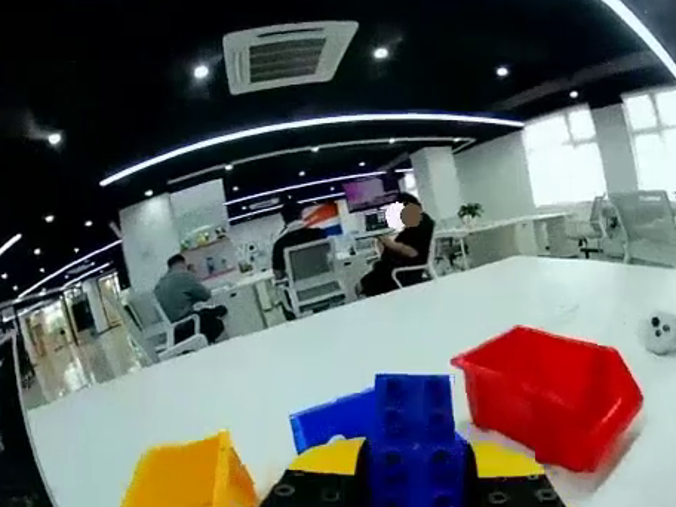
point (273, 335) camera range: 0.85 m
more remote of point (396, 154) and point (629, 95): Point (396, 154)
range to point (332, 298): 2.69 m
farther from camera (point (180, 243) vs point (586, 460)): Point (180, 243)
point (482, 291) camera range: 0.79 m
